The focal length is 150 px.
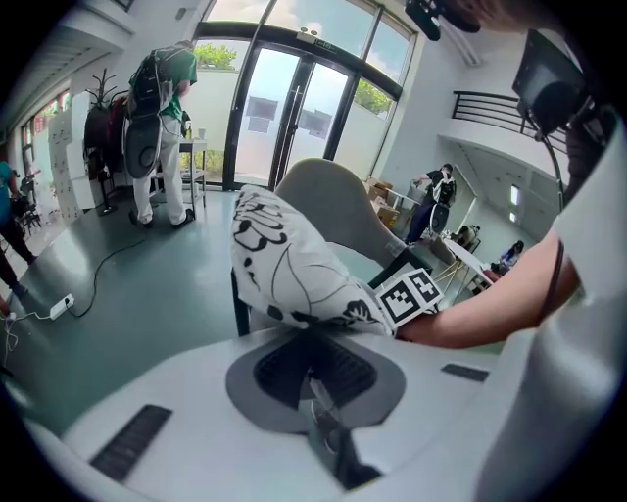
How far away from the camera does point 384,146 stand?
2251mm

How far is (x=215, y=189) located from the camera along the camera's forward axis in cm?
201.7

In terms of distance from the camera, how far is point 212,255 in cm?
100.1

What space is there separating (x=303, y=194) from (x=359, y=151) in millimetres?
2699

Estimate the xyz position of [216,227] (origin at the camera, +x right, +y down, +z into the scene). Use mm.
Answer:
(-930, -227, 1291)

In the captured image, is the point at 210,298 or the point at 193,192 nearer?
the point at 210,298

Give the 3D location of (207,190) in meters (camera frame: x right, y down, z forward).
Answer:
(-1.633, -0.950, 1.947)

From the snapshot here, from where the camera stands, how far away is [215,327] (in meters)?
0.617

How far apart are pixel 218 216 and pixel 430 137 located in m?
4.017

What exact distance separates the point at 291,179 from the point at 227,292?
761 mm

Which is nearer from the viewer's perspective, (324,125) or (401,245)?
(401,245)

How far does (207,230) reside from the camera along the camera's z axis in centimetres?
121.4

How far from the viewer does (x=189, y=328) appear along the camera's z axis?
559mm

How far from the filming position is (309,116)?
5.931ft

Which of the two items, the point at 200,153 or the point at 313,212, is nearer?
the point at 313,212

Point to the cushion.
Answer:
[285, 264]

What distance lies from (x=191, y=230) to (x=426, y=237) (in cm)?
540.1

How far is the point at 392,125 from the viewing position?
6.598 ft
